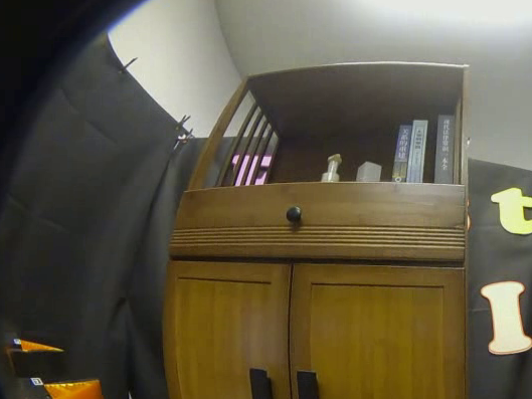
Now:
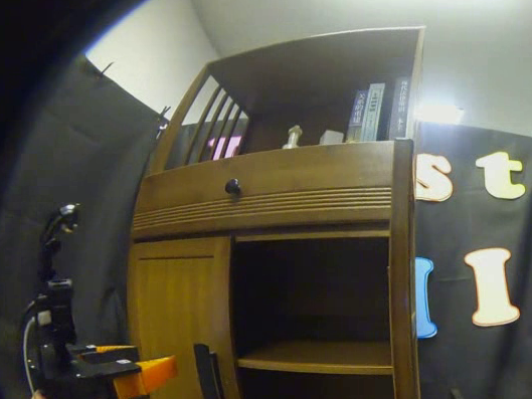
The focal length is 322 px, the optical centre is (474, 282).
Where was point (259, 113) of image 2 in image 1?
[290, 134]
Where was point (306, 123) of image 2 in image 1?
[343, 151]
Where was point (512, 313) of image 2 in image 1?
[526, 342]
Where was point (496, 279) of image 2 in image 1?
[510, 311]
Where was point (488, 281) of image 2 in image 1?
[503, 313]
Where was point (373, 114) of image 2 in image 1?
[419, 151]
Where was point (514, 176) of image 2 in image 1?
[527, 212]
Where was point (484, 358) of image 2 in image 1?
[499, 383]
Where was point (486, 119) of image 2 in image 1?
[497, 153]
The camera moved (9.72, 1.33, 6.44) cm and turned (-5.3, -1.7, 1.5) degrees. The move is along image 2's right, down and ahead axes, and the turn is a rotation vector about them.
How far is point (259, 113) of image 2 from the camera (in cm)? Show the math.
In image 1: (290, 134)
Lens distortion: too large to triangulate
Estimated depth ≈ 71.4 cm
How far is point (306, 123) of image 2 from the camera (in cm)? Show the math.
In image 1: (343, 151)
Lens distortion: too large to triangulate
Estimated depth ≈ 75.7 cm
